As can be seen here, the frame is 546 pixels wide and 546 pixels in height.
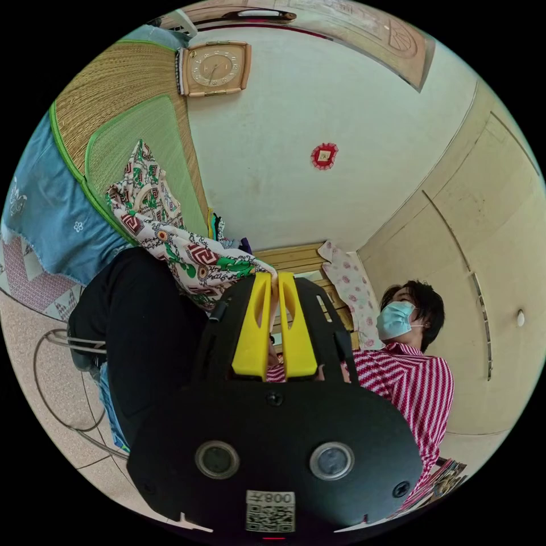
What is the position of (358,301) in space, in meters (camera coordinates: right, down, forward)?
(1.313, 0.386, 2.337)

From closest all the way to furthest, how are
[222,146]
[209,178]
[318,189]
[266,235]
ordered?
1. [222,146]
2. [209,178]
3. [318,189]
4. [266,235]

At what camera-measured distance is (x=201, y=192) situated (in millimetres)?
1267

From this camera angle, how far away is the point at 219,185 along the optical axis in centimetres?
141.1

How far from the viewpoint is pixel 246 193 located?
1.598 meters

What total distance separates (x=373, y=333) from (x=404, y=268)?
1.381 metres

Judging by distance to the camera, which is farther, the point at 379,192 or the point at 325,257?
the point at 325,257

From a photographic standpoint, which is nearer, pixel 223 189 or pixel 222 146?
pixel 222 146

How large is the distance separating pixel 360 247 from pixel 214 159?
3.469 meters

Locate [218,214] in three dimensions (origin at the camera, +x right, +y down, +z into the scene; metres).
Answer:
(-0.677, -0.738, 1.748)

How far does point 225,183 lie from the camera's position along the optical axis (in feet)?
4.627

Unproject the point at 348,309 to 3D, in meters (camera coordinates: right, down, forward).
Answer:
(1.163, 0.519, 2.354)

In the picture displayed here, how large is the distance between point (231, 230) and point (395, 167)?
8.076ft

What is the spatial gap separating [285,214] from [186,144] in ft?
4.860

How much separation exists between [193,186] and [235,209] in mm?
762

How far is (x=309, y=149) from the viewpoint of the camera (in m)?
1.252

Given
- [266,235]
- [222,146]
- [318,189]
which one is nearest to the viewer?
[222,146]

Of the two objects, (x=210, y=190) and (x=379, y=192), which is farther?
(x=379, y=192)

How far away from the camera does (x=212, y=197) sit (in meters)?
1.513

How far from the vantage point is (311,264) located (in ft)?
8.677

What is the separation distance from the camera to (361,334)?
2.130 m

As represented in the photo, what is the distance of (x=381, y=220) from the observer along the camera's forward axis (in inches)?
104.20

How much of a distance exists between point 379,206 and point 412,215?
73.7cm
